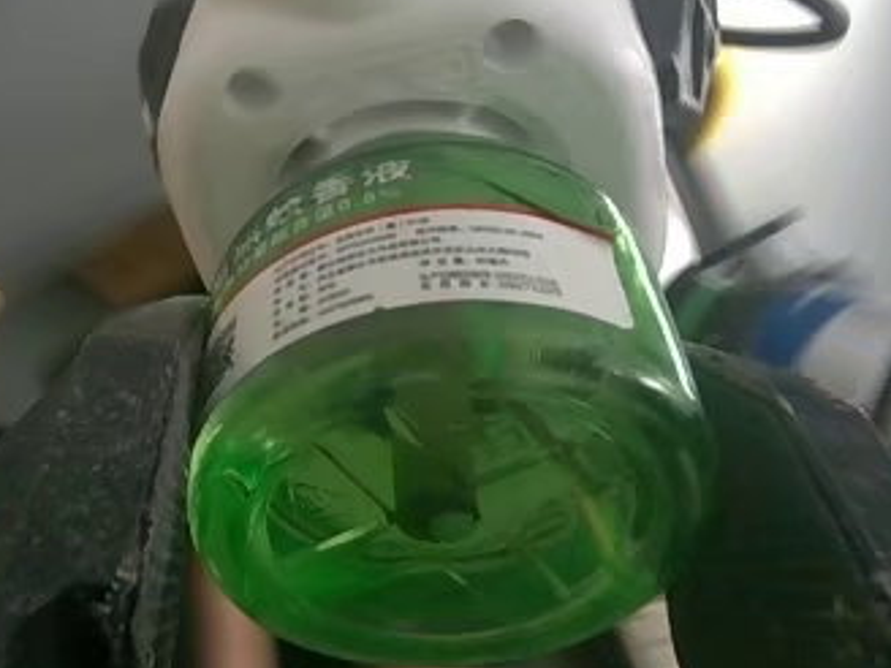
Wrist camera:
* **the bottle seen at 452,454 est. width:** 37 mm
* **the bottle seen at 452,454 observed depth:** 80 mm
